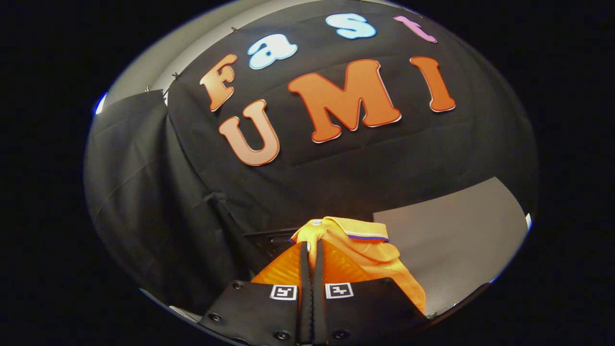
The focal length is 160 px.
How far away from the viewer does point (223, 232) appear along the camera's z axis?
2.583 feet

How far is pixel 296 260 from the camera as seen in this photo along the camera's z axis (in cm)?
10.4

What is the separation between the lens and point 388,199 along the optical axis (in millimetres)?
731

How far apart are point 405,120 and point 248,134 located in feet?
2.38

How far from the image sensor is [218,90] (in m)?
0.58

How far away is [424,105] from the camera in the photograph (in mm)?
467

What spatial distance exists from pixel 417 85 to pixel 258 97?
0.72m

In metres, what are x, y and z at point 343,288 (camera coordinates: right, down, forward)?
(0.017, 0.071, 0.060)

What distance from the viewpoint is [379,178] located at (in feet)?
2.25

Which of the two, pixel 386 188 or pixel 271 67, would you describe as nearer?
pixel 271 67

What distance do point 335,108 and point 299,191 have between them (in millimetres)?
496

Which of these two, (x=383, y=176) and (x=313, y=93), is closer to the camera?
(x=313, y=93)

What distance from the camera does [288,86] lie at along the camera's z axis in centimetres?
54.2

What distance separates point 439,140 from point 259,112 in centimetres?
85.4

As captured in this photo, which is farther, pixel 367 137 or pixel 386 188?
pixel 386 188

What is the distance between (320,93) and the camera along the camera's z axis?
538 millimetres

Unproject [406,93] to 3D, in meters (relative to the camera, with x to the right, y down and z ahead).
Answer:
(0.399, -0.395, 0.467)
